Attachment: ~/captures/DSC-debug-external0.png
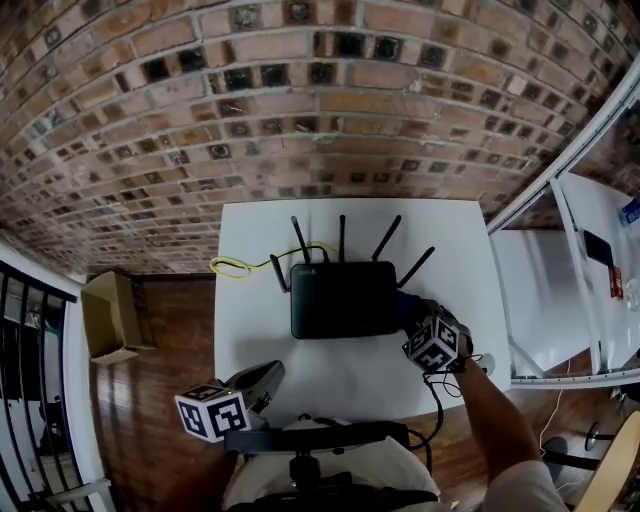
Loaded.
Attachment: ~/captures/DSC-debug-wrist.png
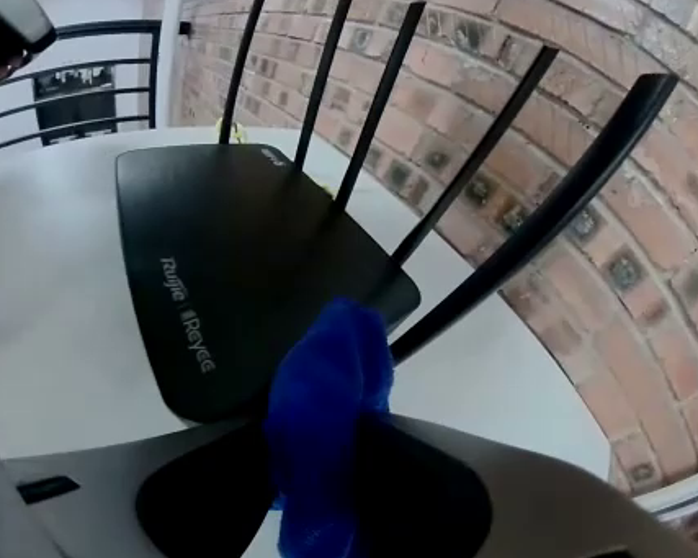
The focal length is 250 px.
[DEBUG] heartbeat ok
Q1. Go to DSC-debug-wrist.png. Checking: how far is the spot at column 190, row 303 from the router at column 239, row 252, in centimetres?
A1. ~5 cm.

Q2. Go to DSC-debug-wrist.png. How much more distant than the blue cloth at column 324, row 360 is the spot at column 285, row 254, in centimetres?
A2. ~7 cm.

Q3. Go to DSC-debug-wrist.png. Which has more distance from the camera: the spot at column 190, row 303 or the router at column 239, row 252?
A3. The router at column 239, row 252.

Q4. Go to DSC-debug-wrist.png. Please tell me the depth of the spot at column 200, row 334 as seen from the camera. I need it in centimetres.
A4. ~10 cm.

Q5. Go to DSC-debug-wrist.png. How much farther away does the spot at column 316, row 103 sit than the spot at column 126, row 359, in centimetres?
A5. ~12 cm.

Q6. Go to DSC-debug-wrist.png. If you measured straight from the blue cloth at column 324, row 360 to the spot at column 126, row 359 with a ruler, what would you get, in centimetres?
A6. ~13 cm.

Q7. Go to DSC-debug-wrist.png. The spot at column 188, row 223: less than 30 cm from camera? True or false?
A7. True.

